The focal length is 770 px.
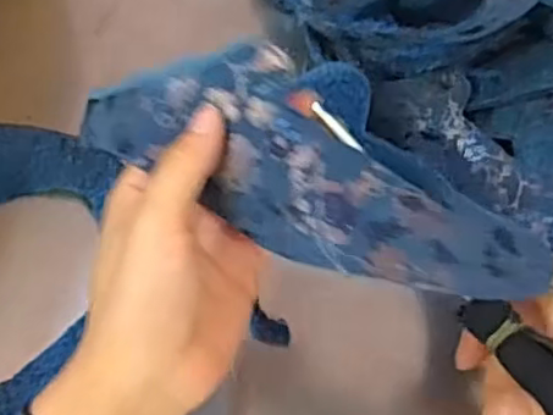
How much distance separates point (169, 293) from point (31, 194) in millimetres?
195

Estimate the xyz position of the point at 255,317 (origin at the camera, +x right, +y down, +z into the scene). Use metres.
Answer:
(-0.011, 0.056, 0.396)

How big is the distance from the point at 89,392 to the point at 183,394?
3.6 cm

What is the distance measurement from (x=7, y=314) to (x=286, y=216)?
0.686ft

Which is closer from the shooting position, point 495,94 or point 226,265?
point 226,265

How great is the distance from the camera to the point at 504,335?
28.3 cm

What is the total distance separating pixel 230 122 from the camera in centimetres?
31.5

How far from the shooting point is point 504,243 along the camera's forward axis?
0.311 meters

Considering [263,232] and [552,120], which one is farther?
[552,120]

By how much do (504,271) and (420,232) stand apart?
38 mm

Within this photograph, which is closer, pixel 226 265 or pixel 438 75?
pixel 226 265

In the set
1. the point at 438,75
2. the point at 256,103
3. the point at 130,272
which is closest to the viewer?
the point at 130,272

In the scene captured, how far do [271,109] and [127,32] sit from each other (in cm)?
24.8

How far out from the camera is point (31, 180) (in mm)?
441

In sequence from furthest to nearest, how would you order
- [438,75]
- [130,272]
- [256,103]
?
[438,75]
[256,103]
[130,272]

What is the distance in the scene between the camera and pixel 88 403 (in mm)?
278

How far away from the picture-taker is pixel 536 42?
0.463 m

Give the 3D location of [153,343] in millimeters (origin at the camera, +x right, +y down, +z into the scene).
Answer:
(-44, 49, 278)

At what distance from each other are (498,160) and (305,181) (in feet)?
0.552

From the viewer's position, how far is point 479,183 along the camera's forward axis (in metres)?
0.425

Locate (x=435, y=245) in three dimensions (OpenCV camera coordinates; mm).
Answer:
(59, 14, 290)

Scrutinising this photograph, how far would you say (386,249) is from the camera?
0.284m

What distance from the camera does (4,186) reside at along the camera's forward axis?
438 millimetres
